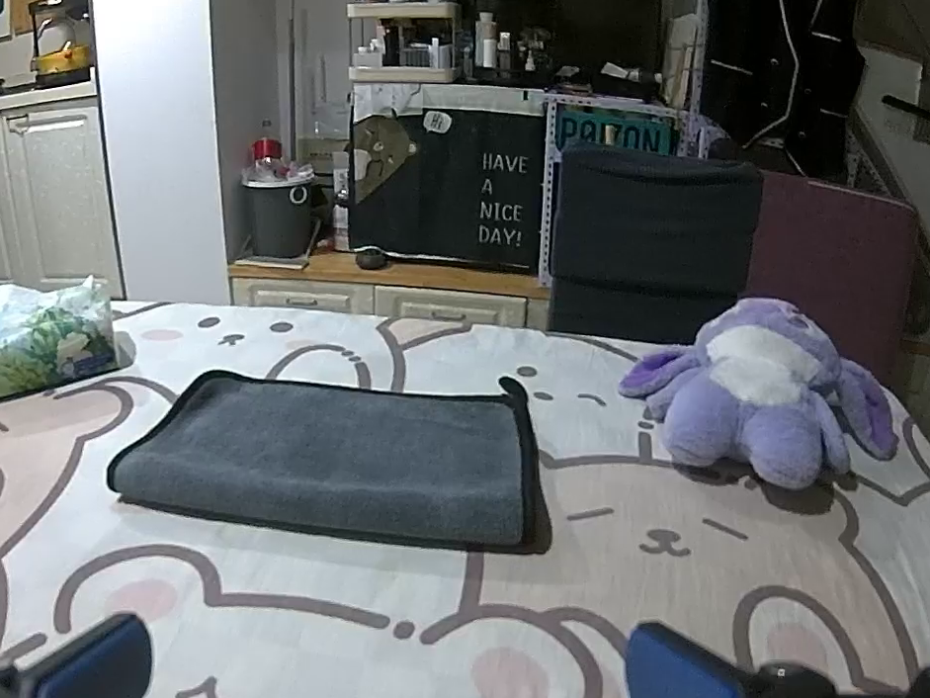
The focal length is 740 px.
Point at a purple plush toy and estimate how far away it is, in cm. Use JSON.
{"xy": [748, 393], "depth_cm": 52.3}
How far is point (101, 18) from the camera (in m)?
1.961
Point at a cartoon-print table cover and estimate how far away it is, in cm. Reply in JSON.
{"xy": [326, 679], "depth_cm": 39.2}
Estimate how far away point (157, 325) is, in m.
0.781
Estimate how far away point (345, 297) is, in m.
2.361
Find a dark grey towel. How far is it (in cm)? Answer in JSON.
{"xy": [293, 456], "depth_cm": 54.7}
